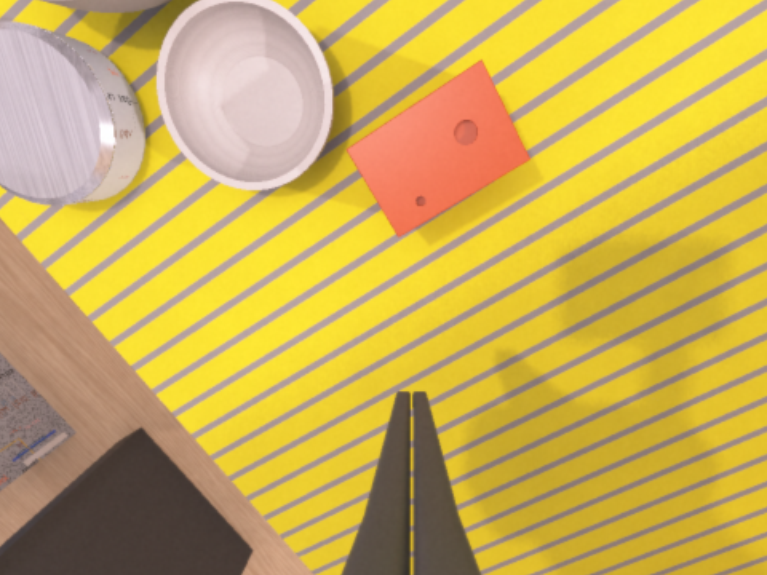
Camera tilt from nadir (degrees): 17
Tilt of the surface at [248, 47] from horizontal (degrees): 33
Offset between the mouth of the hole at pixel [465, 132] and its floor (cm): 0.4
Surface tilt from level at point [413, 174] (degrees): 0
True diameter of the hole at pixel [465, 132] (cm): 1.0
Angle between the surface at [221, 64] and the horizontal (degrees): 33
